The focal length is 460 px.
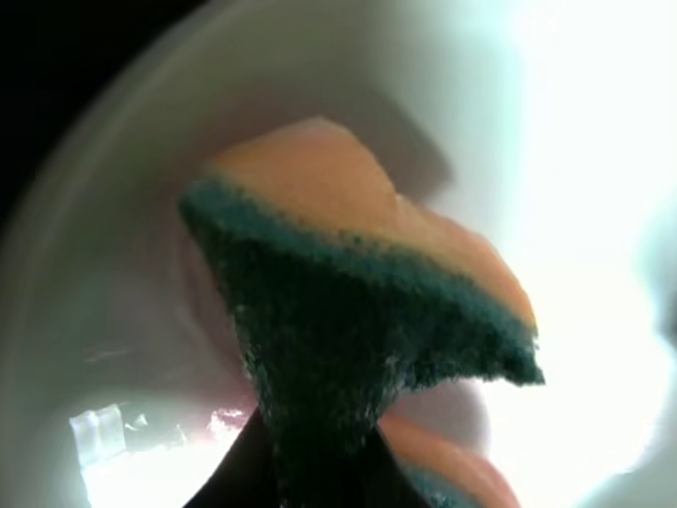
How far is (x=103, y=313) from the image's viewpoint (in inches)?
3.59

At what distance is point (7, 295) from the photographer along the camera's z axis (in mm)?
84

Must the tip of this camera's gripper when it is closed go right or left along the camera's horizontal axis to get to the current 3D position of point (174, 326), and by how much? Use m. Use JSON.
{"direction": "left", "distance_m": 0.028}

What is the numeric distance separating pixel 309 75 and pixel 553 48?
0.170 feet

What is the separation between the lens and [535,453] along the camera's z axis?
0.132 meters

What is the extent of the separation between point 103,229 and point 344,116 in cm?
5.2

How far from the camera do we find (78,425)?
0.312ft

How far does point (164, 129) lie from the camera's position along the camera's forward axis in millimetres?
83

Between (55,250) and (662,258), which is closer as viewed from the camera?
(55,250)

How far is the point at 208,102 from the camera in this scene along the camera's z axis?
0.082 metres

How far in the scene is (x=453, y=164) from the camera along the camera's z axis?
0.100 m

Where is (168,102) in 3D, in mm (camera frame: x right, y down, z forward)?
(-31, -28, 82)

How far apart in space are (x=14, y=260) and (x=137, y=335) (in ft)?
0.090

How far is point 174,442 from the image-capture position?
103mm

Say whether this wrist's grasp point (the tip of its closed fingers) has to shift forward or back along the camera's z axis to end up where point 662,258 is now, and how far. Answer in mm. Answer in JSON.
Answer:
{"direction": "forward", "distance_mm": 29}

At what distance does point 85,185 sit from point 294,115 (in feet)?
0.136

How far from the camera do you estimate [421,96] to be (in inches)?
3.63

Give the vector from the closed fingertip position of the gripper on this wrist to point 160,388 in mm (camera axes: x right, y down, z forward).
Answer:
(-33, -4, 4)

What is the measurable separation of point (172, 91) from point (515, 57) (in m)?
0.068

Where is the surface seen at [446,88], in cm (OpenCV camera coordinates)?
(2.1, -3.3, 9.3)

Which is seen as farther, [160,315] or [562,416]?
[562,416]

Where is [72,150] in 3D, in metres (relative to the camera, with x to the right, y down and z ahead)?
(-0.048, -0.019, 0.080)

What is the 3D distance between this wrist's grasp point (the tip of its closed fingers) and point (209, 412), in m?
0.024

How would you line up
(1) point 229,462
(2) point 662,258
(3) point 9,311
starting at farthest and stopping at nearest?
(2) point 662,258, (3) point 9,311, (1) point 229,462

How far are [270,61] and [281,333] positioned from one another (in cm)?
4.9

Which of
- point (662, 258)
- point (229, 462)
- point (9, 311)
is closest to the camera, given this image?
point (229, 462)

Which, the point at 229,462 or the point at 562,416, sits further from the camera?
the point at 562,416
